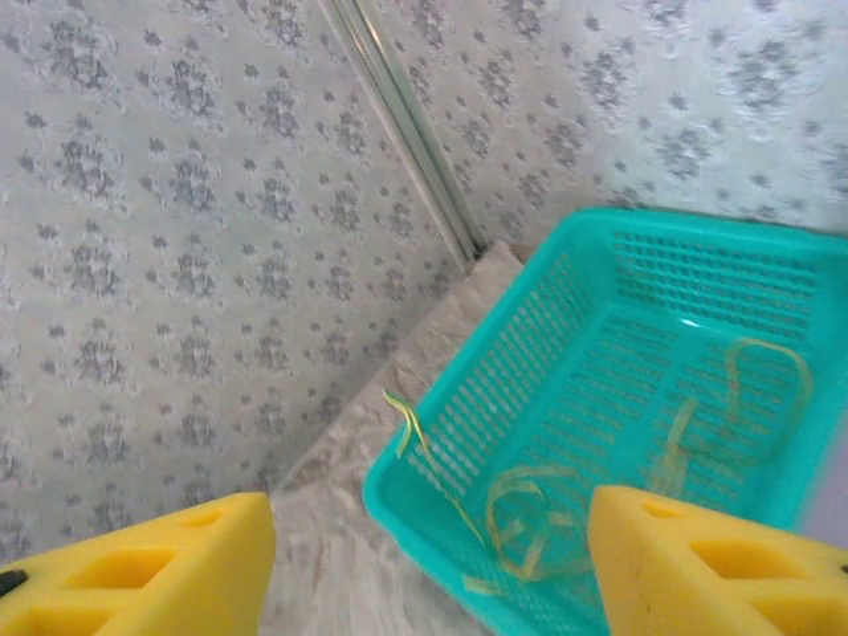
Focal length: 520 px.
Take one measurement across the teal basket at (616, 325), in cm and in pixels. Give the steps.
True span ≈ 26.7 cm
Opposite edges: (499, 302), (787, 527)
Span in pixels = √((787 - 499)² + (527 - 302)²) = 365 px
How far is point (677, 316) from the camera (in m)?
0.50
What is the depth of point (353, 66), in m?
0.56
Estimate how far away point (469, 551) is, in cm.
39.4
